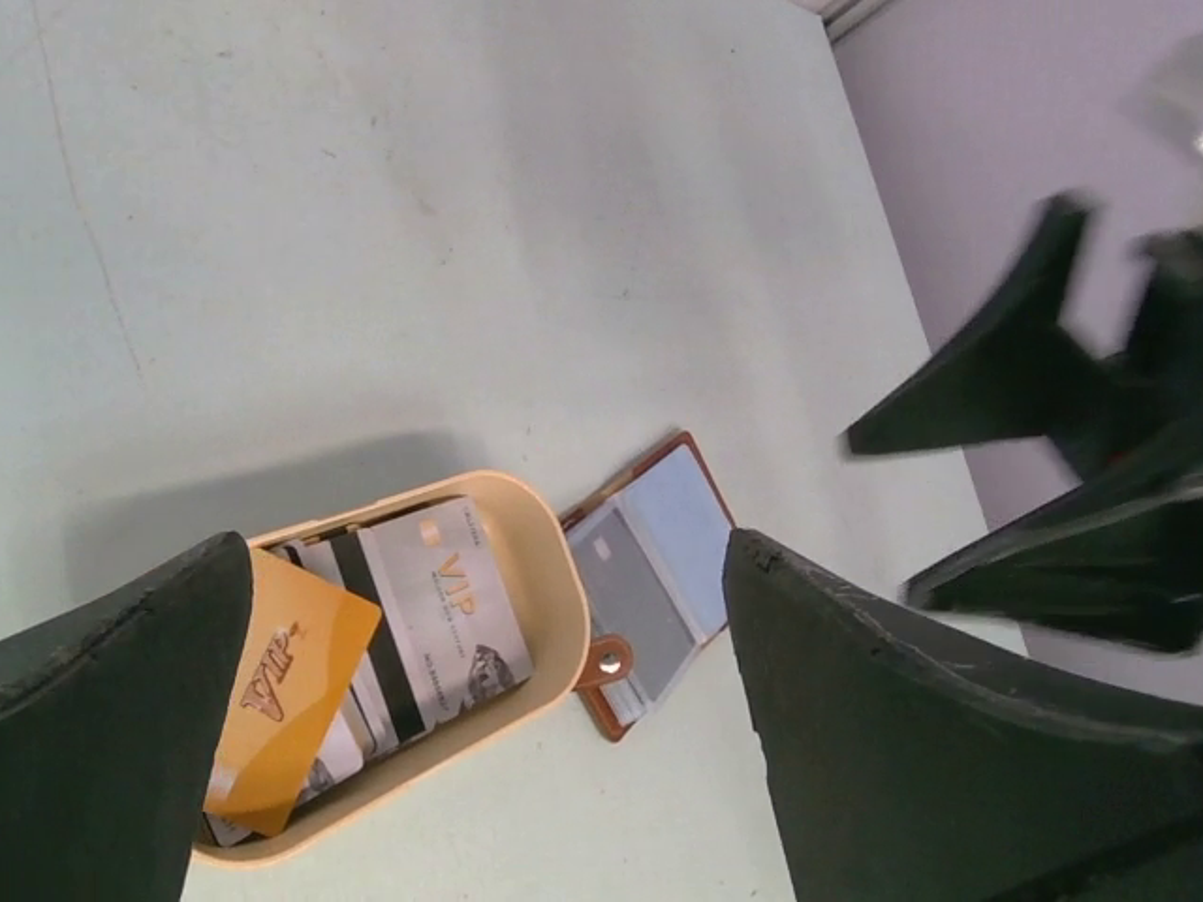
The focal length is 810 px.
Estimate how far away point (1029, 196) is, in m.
0.682
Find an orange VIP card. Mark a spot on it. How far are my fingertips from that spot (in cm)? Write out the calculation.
Where the fingertips would meet: at (486, 550), depth ≈ 14.9 cm
Orange VIP card: at (311, 628), depth ≈ 29.2 cm
Forward = object depth - fingertip depth = 29.2 - 14.9 = 14.3 cm
Right of the fingertips ≈ -6.5 cm
Down from the fingertips ≈ 4.5 cm
Distance = √(forward² + right² + down²) = √(14.3² + (-6.5)² + 4.5²) = 16.3 cm
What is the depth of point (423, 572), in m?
0.345
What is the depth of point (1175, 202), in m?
0.607
